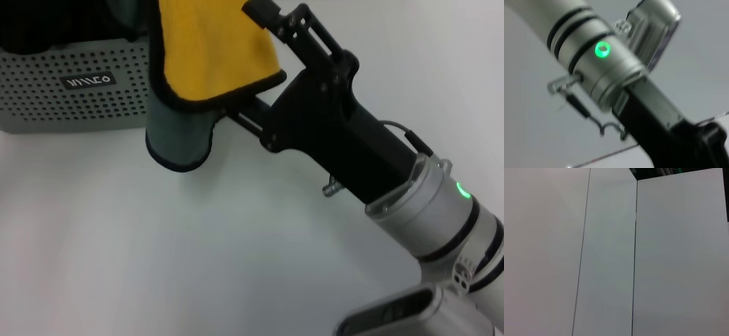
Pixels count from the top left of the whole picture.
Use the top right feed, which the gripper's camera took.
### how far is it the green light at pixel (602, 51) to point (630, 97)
35 mm

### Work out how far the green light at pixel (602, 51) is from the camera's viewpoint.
228 mm

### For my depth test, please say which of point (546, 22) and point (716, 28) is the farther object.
point (716, 28)

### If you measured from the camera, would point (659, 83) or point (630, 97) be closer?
point (630, 97)

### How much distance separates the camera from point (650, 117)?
210 mm

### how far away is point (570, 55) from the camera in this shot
236 mm

